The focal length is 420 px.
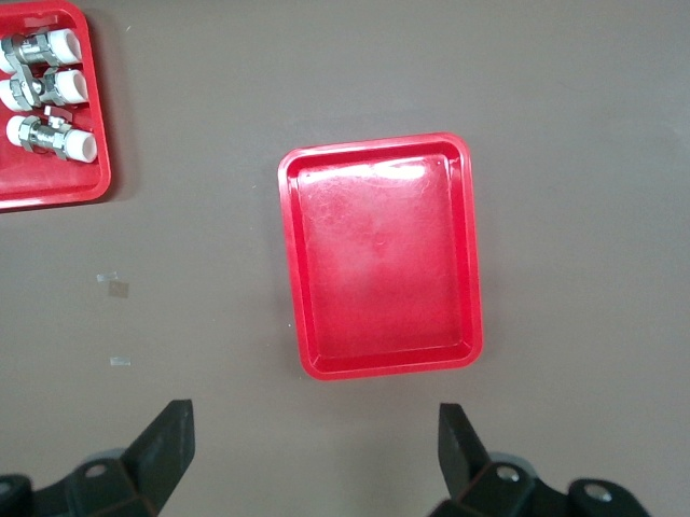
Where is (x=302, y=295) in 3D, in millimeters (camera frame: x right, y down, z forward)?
(-64, 50, 591)

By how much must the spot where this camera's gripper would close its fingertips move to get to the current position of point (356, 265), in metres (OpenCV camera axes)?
(0.023, -0.052, 0.448)

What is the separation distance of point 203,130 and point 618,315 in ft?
2.19

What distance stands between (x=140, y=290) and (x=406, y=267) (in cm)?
39.9

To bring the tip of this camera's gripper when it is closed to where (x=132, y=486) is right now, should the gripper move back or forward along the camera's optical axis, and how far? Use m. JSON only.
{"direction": "back", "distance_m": 0.056}

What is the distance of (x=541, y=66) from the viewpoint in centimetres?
57.8

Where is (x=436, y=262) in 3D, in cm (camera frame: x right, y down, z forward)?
(12.9, 0.3, 61.0)

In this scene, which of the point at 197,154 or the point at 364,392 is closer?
the point at 197,154

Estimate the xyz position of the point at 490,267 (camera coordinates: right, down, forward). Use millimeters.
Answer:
(209, 11, 612)

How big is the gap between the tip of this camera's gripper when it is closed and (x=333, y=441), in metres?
0.53

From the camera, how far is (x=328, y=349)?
626 millimetres

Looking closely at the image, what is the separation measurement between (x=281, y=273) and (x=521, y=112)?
412 mm

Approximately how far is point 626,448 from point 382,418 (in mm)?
384

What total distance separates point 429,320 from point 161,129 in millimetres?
478

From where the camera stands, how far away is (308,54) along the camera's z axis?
58.0 centimetres

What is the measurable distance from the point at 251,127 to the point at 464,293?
38.8 cm

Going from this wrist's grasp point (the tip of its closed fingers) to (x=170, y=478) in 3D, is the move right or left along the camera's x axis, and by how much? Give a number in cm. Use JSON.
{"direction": "left", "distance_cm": 4.5}

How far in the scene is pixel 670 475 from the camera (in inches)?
25.44

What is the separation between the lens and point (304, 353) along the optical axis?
0.60 metres

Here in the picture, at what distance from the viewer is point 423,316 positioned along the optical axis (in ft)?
2.03

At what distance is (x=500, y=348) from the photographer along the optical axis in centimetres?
62.6

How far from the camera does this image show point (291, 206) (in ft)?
1.91

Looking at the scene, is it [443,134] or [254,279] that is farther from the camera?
[254,279]

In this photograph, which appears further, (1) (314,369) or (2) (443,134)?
(1) (314,369)

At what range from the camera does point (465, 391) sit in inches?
25.01
